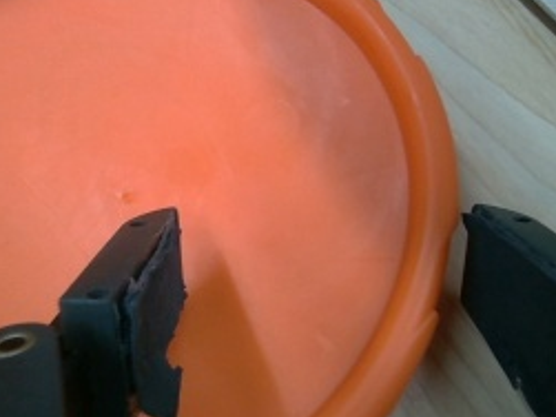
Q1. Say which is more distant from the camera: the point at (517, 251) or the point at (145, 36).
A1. The point at (145, 36)

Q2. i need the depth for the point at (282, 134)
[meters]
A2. 0.108 metres

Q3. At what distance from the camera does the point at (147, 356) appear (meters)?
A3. 0.068 metres

